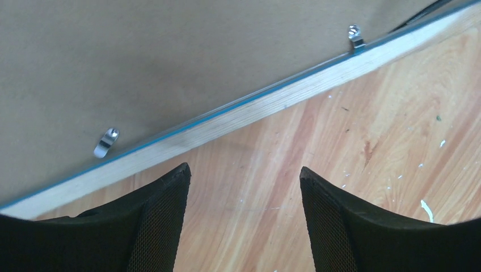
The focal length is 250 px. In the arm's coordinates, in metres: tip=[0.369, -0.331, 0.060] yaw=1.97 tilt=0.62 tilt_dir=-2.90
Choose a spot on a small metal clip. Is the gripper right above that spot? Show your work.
Small metal clip: pixel (110, 136)
Going straight down, the gripper lands at: (238, 147)
Offset right in the image ≈ -0.091 m
Offset up in the image ≈ 0.011 m
Image right, in the arm's axes = (cos(yaw), sin(yaw)) = (cos(1.97), sin(1.97)) = (-0.389, 0.921)
Image up, in the arm's axes = (-sin(yaw), cos(yaw)) = (-0.921, -0.389)
Move = offset right × image right + offset up × image up = -0.091 × (-0.389, 0.921) + 0.011 × (-0.921, -0.389) = (0.025, -0.088) m
Goal = tip + move = (0.369, -0.331) + (0.025, -0.088) = (0.394, -0.419) m
Distance to move = √(0.025² + (-0.088)²) = 0.091 m
Lined up (within 0.02 m)? 0.091 ≥ 0.02, so no
